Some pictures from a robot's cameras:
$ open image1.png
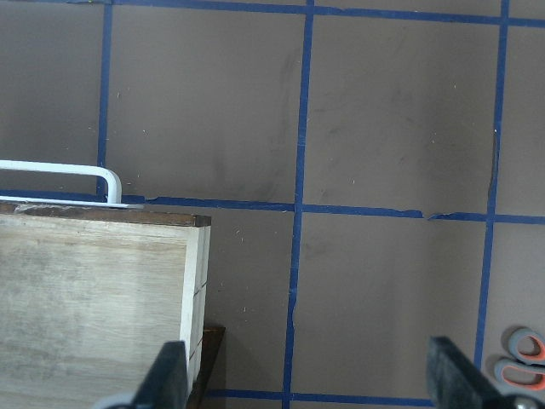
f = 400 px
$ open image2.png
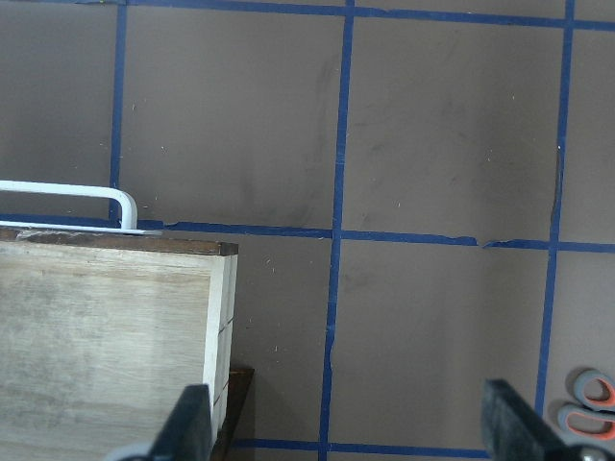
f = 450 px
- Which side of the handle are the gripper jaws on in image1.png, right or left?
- Right
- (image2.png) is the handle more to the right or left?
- Left
